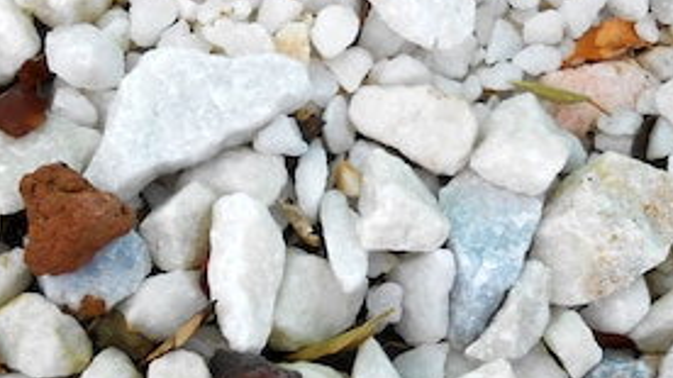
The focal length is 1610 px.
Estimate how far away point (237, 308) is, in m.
0.46
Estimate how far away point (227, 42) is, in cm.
48.5
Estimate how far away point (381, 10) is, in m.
0.48
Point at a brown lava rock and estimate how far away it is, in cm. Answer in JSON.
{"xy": [69, 220], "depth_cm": 44.9}
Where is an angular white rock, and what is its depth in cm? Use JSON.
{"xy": [188, 113], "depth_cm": 46.9}
